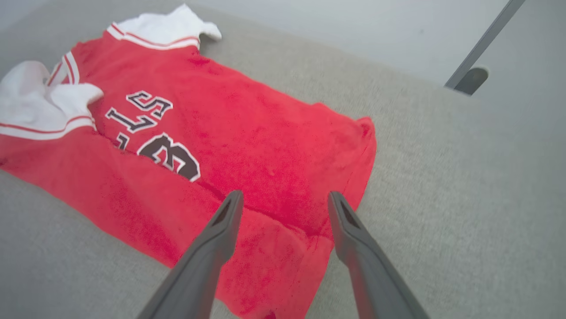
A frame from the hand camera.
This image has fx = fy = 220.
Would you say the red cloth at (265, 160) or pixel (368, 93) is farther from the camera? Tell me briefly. Pixel (368, 93) lies farther out.
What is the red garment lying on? The red garment is lying on a grey surface.
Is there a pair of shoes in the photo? No, there are no shoes in the photo.
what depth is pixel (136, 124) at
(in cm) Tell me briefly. Estimated at 24.3 cm.
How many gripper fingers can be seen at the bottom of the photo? Two gripper fingers can be seen.
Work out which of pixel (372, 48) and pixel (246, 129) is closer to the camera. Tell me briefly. Closer: pixel (246, 129)
